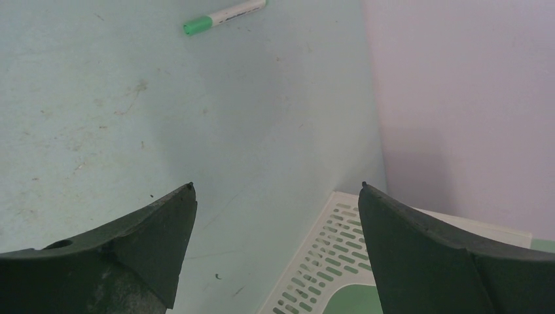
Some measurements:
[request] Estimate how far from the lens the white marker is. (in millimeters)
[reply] 304 millimetres
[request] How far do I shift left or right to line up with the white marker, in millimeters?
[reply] left: 74 millimetres
